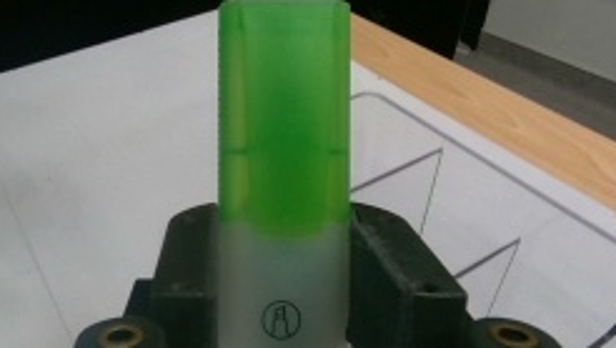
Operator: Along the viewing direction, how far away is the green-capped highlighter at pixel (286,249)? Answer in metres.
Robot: roughly 0.087 metres
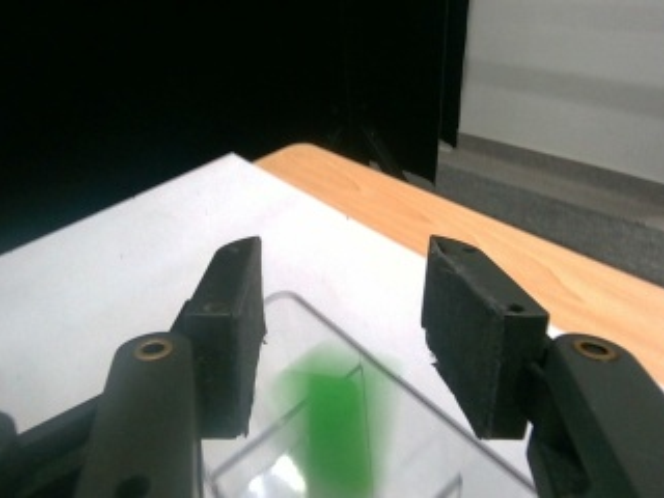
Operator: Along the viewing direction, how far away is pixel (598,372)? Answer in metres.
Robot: roughly 0.065 metres
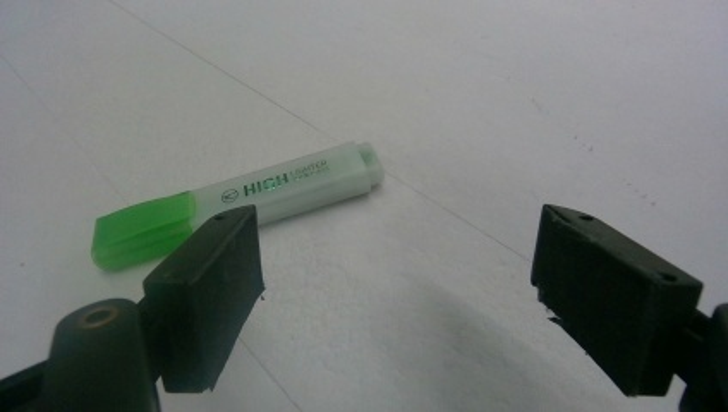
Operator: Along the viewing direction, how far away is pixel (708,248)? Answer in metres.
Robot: roughly 0.141 metres
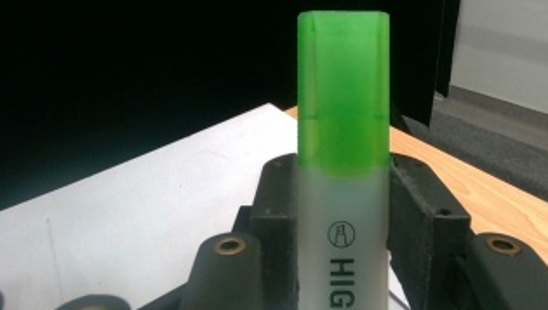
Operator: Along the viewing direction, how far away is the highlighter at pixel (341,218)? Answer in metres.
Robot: roughly 0.087 metres
